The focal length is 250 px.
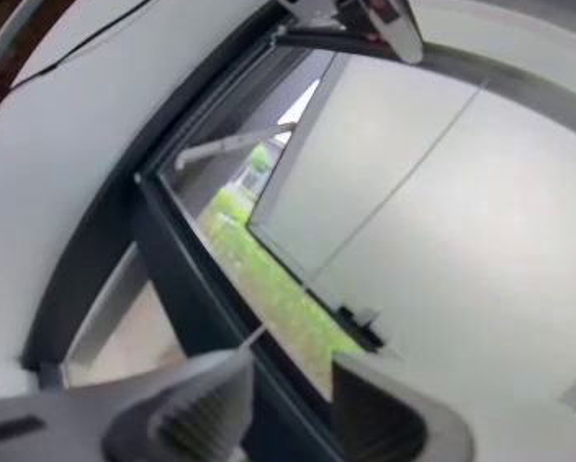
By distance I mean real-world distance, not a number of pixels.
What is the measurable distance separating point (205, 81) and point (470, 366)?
2.389 feet

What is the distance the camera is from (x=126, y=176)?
43.1 cm

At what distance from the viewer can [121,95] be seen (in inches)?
14.63

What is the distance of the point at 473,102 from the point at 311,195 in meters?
0.404

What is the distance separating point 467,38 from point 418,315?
1.926 ft

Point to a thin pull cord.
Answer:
(411, 172)

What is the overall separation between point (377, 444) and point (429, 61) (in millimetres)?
344

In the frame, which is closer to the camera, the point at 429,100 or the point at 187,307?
the point at 187,307

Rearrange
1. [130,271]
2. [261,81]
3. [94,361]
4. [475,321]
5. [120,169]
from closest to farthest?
[475,321] → [120,169] → [261,81] → [130,271] → [94,361]

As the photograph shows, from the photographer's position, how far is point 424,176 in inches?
17.26

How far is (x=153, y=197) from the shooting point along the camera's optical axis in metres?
0.379

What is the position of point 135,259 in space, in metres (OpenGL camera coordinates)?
(-0.376, -0.070, -0.545)

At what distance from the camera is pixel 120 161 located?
1.414 feet

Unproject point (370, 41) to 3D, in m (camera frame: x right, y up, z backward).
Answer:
(0.110, 0.251, -0.274)

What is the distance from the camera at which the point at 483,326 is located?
34.8cm

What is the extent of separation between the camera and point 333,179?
1.849 ft

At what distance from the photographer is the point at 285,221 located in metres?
0.642

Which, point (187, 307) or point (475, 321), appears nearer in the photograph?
point (187, 307)
